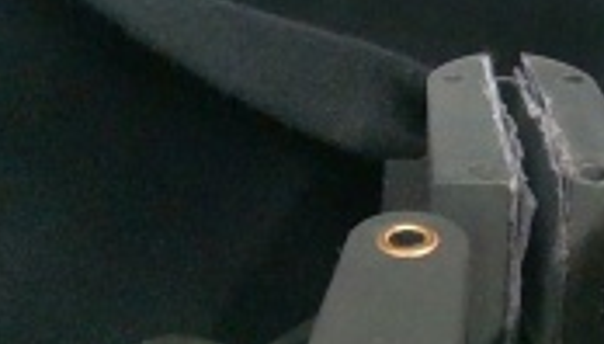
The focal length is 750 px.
Q1. Let me know the depth of point (175, 133). A rough figure will do. Use a full sentence.
A1. Measured from the camera, point (175, 133) is 21cm away.

Q2. Which of point (53, 317) and point (105, 26) is at the greater distance from the camera? Use a full sentence.
A2. Seen from the camera, of point (53, 317) and point (105, 26) the further one is point (105, 26).

Q3. Guess how far point (133, 338) is from the lens. A rough figure will do. Use a full sentence.
A3. The distance between the camera and point (133, 338) comes out to 18cm.

Q4. I'm trying to tell which is farther from the camera, point (525, 50) or point (157, 234). Use a full sentence.
A4. When point (525, 50) and point (157, 234) are compared by camera distance, the farther is point (525, 50).

Q5. Please compute the straight-line distance between point (157, 234) and point (105, 26). A rough figure will do. Use a full sentence.
A5. A string stretched from point (157, 234) to point (105, 26) would measure 6cm.

Q6. Find the distance between point (265, 255) and the camera. A rough figure will do. Use a full sentence.
A6. The range from the camera to point (265, 255) is 19cm.

